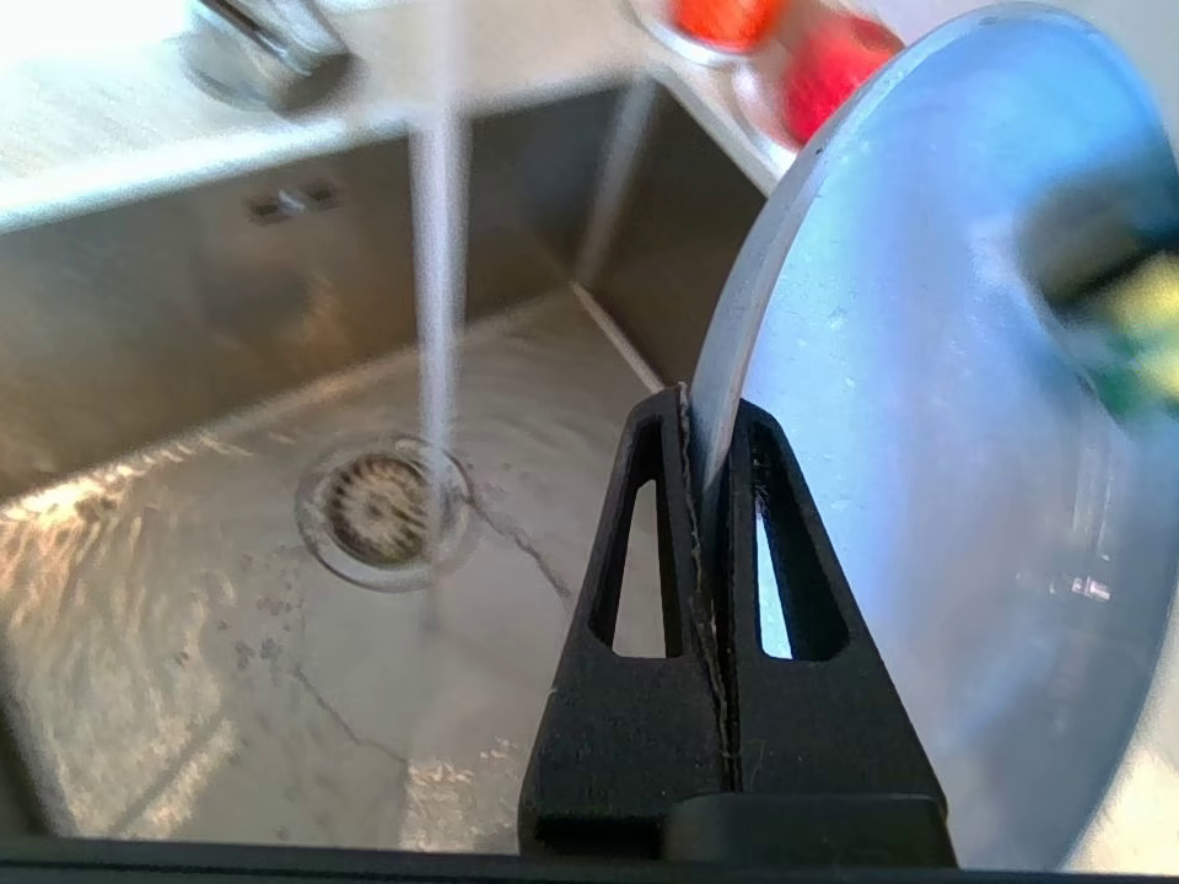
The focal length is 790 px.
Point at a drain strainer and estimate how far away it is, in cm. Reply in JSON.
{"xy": [364, 501], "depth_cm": 55.1}
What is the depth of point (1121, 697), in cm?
20.4
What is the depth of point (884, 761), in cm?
7.8
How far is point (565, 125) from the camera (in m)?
0.521
